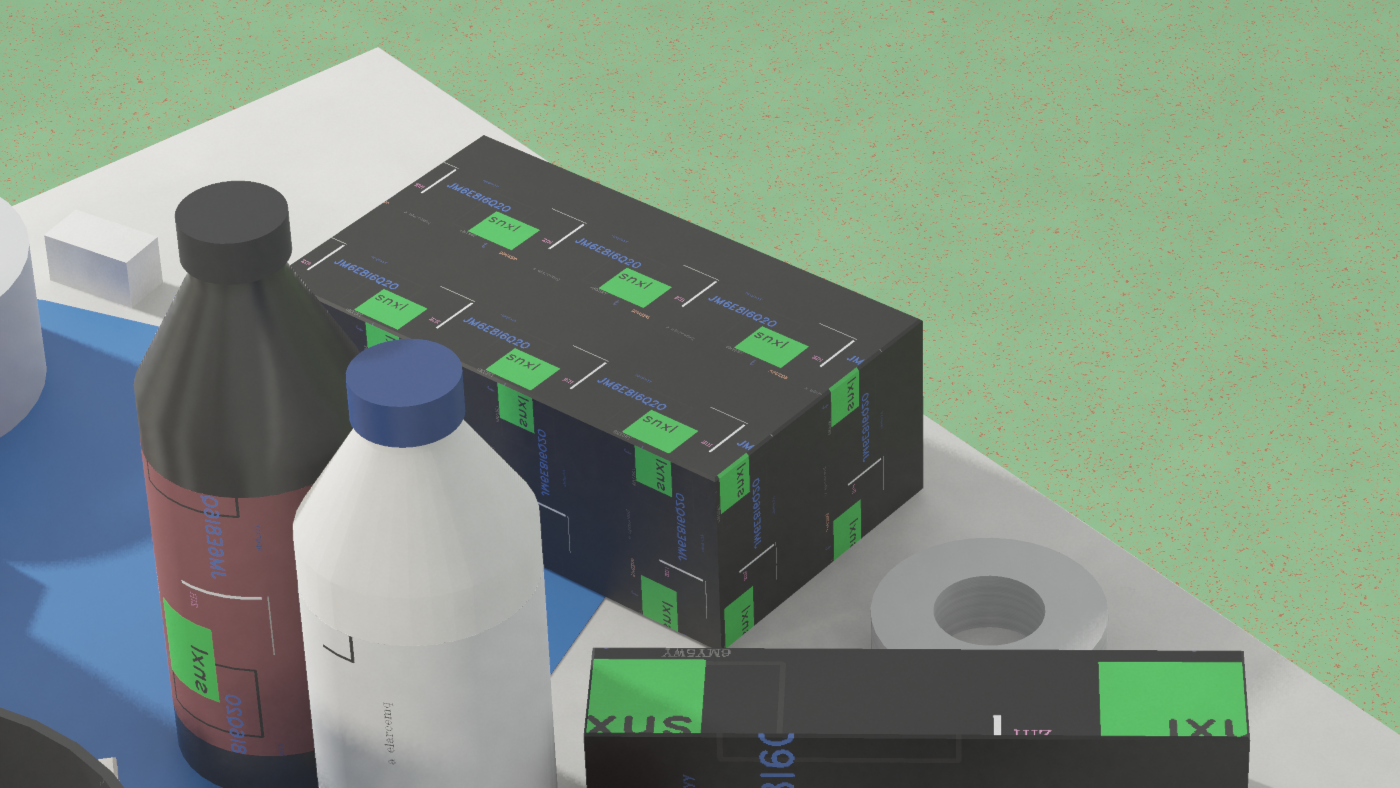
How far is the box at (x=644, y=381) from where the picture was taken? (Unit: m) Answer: Maybe 1.38 metres.
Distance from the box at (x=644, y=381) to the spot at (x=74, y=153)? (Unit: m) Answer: ~1.93 metres
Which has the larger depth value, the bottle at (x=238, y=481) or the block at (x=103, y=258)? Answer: It's the block.
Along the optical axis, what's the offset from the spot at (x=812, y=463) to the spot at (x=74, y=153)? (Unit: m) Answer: 1.88 metres behind.
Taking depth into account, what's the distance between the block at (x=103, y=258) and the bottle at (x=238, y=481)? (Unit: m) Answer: Close to 0.27 metres.
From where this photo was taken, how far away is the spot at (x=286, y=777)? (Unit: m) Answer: Estimated at 1.33 metres.
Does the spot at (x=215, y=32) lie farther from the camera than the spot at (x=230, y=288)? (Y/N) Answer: Y
